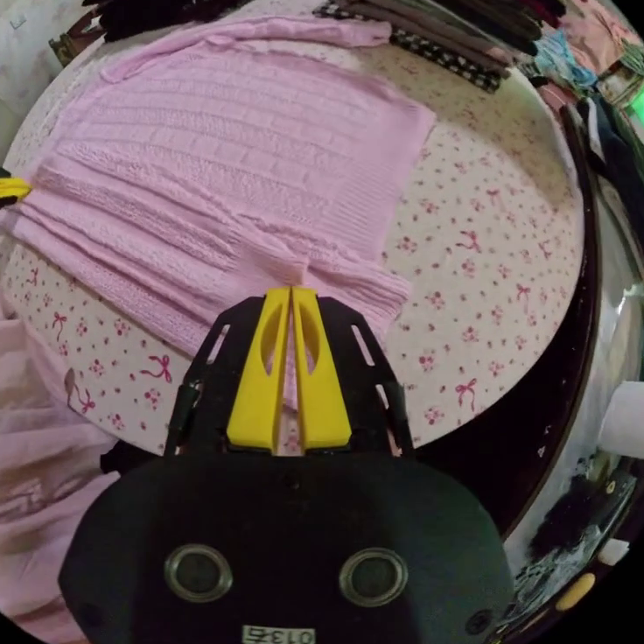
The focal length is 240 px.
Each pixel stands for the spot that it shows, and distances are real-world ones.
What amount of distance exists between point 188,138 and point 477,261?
36.1 centimetres

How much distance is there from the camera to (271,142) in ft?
0.718

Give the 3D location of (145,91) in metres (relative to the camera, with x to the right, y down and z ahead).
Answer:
(-0.269, -0.364, 0.207)

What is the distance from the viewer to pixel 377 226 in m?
0.228

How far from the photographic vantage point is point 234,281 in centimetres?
19.1

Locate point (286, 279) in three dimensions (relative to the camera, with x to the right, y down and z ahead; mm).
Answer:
(-29, -34, 196)

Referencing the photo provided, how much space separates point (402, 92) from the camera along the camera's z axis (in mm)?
250

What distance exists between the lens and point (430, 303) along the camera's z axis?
0.755 feet

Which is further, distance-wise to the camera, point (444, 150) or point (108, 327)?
point (444, 150)

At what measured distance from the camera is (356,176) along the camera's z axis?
0.228 meters

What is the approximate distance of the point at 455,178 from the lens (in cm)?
24.6

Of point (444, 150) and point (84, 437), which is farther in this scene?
point (444, 150)

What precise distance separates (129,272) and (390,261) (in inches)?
9.77

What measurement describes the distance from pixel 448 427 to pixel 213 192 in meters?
0.335

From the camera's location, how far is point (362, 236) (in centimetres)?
22.4

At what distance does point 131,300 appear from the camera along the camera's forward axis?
0.180m

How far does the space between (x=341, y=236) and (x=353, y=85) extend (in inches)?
9.81

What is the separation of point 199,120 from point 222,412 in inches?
13.05

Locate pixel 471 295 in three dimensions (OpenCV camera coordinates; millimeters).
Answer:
(159, -24, 236)

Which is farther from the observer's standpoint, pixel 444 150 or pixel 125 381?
pixel 444 150

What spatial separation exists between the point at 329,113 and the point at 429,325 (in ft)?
0.889
